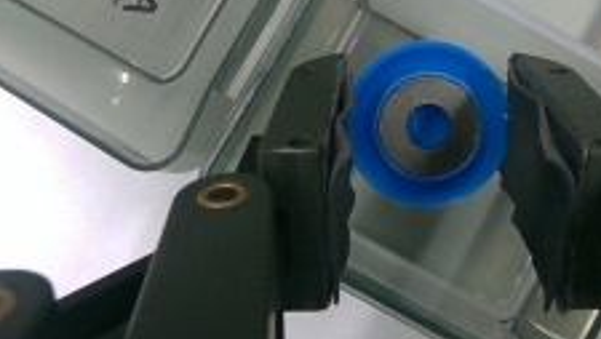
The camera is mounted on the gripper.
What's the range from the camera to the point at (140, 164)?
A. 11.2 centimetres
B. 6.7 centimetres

A

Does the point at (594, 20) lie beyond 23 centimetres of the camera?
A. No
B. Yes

A

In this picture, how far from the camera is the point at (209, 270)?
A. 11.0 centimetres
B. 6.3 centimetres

B

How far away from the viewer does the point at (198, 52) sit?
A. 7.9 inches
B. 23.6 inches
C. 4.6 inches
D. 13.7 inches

C

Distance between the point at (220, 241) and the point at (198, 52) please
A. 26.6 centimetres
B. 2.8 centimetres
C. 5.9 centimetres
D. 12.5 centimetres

C

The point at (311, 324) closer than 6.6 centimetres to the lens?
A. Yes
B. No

B

